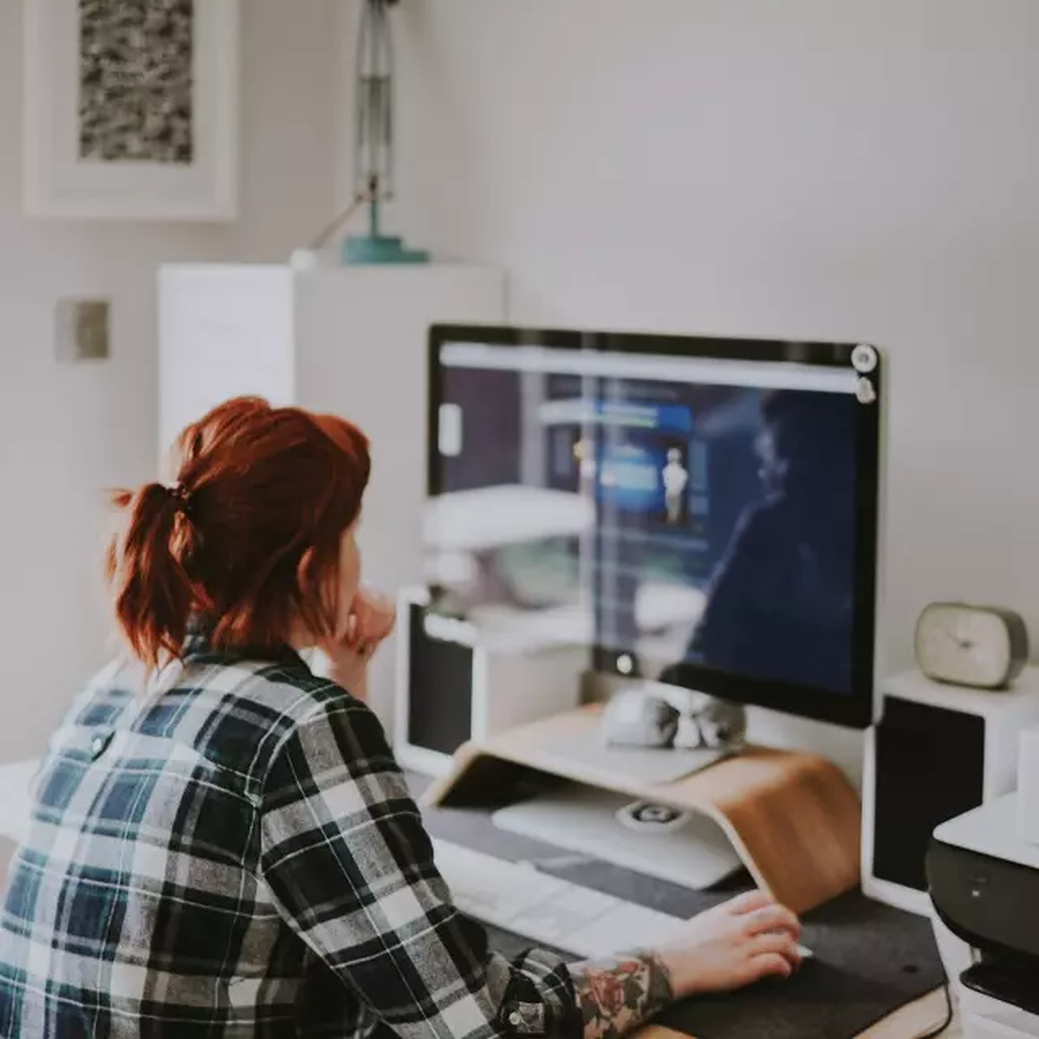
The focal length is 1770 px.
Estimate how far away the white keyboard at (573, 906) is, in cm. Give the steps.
Endpoints: (433, 844), (678, 932)
Actual span: about 27.3 cm
Apparent span = sqrt((678 - 433)^2 + (932 - 844)^2) = 260 px
Depth = focal length * actual span / apparent span = 1770 * 27.3 / 260 = 185.8 cm
